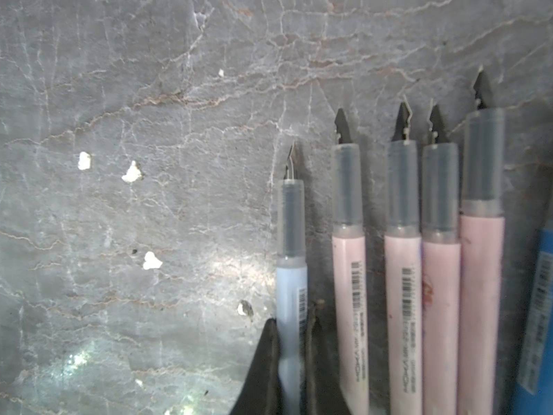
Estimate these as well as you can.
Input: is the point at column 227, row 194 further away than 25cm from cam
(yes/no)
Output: no
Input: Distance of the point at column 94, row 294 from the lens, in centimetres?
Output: 12.9cm
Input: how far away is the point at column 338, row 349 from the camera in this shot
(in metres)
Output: 0.092m
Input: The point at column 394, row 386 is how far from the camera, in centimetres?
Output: 8.4cm
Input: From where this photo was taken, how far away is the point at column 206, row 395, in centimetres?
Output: 11.5cm
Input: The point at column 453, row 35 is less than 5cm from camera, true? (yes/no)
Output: no
